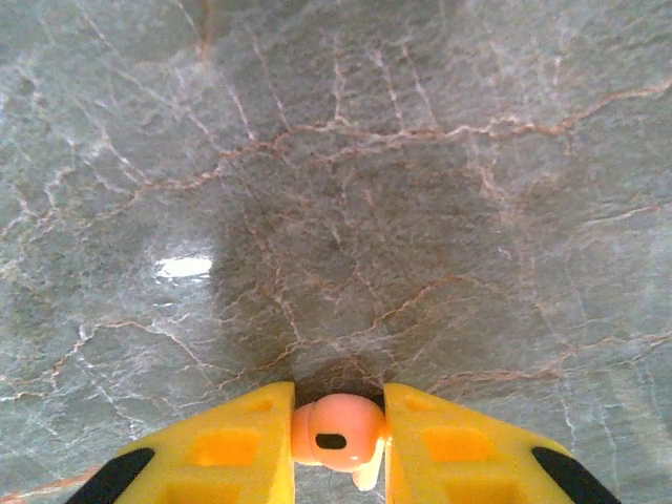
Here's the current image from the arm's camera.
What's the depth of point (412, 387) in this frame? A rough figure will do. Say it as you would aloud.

nine centimetres

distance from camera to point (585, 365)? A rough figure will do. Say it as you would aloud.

nine centimetres

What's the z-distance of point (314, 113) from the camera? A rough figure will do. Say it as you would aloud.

six centimetres

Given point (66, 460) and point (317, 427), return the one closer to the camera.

point (317, 427)

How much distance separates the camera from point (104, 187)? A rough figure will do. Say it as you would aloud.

seven centimetres

